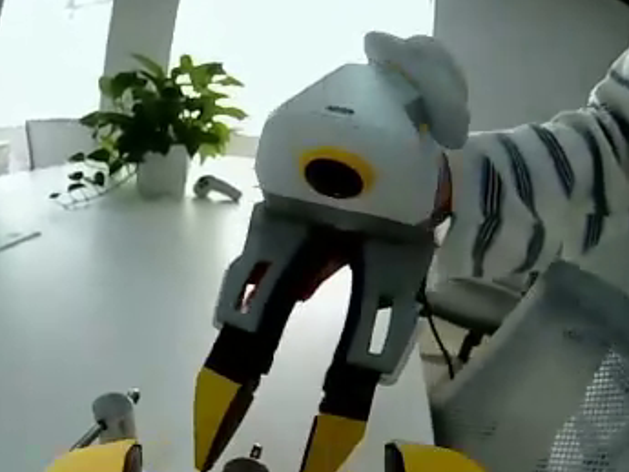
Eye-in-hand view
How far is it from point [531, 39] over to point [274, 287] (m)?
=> My estimate is 2.778 metres.
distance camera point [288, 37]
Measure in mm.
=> I'd say 2365 millimetres.
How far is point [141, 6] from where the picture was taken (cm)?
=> 240.6 centimetres.
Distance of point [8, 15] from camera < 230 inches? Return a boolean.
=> true
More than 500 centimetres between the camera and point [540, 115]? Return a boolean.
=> false
